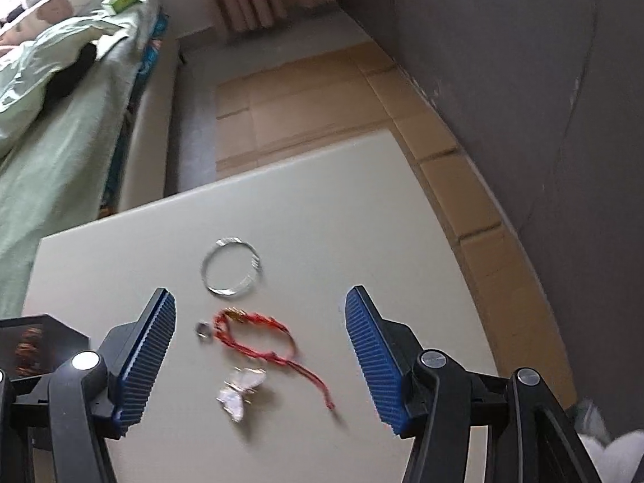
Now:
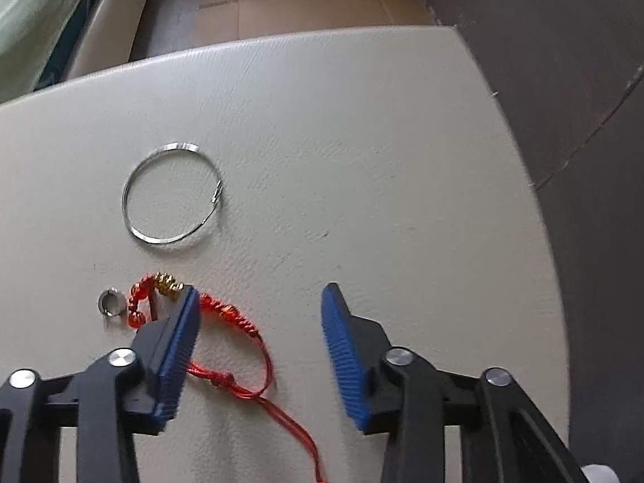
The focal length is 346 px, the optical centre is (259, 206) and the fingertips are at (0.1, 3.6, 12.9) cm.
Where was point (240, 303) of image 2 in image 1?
[277, 316]
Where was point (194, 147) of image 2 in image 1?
[239, 239]
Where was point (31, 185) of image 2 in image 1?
[132, 272]
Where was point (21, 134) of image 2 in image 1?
[117, 241]
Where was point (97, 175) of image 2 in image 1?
[177, 261]
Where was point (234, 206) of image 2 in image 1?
[266, 268]
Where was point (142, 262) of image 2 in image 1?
[218, 304]
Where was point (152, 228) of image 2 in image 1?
[221, 286]
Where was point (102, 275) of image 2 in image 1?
[194, 315]
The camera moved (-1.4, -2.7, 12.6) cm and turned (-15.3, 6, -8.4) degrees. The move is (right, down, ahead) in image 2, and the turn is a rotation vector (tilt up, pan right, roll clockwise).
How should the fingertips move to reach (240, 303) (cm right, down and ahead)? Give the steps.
Match in image 1: (277, 316)
Lens distortion: small
With the camera's turn undone = (277, 316) rotated by (15.3, -6, 8.4) degrees = (232, 219)
Disparity in y = 219 − 303 = -84 px
Pixels from centre = 219 − 206 = 13 px
Depth = (focal length × move down − pixels from centre × move ahead) / disparity = (346 × (-2.7) − 13 × 12.6) / (-84) = (-934.2 − 163.8) / (-84) = -1098 / (-84) = 13.1 cm
Right of the camera = (x − centre x) × depth / focal length = (240 − 259) × 13.1 / 346 = -0.7 cm
Down from the camera = (y − centre y) × depth / focal length = (303 − 206) × 13.1 / 346 = 3.7 cm
From the fingertips = (right, down, depth) − fingertips = (-0.7, 3.7, 13.1) − (0.1, 3.6, 12.9) = (-0.8, 0.1, 0.2) cm
Between the fingers? yes
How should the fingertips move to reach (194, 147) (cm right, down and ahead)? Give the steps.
Match in image 1: (239, 239)
Lens distortion: too large to triangulate
Estimated depth ≈ 16.8 cm
Right of the camera = (x − centre x) × depth / focal length = (194 − 259) × 16.8 / 346 = -3.2 cm
Down from the camera = (y − centre y) × depth / focal length = (147 − 206) × 16.8 / 346 = -2.9 cm
From the fingertips = (right, down, depth) − fingertips = (-3.2, -2.9, 16.8) − (0.1, 3.6, 12.9) = (-3.3, -6.5, 3.9) cm
Between the fingers? no
